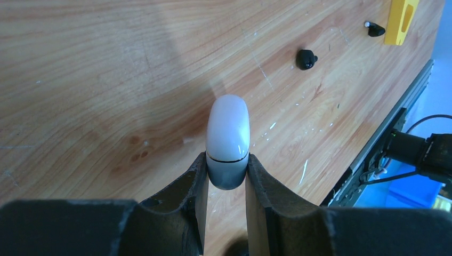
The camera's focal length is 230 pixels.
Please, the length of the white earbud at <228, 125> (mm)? approx. 51 millimetres
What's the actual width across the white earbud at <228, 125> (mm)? approx. 21 millimetres
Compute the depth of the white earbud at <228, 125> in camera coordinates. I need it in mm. approx. 111 millimetres
